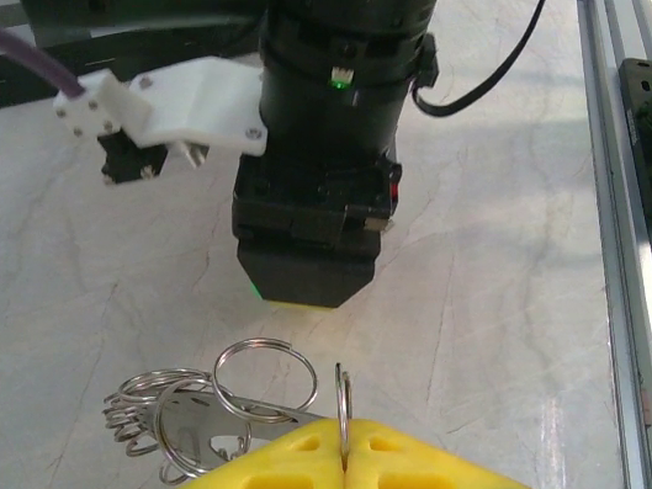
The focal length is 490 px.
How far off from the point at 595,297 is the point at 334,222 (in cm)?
18.5

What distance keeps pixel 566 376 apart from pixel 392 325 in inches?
3.70

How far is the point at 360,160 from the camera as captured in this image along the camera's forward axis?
19.1 cm

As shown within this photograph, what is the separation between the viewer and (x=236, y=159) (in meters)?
0.354

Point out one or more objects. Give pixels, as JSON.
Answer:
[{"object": "keys", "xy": [158, 418]}, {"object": "keyring", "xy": [343, 402]}]

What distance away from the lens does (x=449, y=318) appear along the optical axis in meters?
0.268

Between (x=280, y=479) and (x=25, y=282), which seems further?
(x=25, y=282)

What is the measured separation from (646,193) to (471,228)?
0.420 feet

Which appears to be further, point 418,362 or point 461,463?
point 418,362

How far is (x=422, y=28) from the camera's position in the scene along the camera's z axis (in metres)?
0.160

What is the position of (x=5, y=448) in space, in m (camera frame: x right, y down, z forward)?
(-0.149, 0.095, 0.223)

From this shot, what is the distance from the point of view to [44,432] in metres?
0.228

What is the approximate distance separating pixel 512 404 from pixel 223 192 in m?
0.221

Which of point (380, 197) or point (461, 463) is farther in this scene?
point (380, 197)

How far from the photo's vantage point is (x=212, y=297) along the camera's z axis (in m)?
0.277

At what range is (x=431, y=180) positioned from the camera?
1.114 feet

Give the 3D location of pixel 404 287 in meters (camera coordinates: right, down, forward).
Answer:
(0.046, 0.025, 0.281)

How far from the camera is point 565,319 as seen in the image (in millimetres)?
267
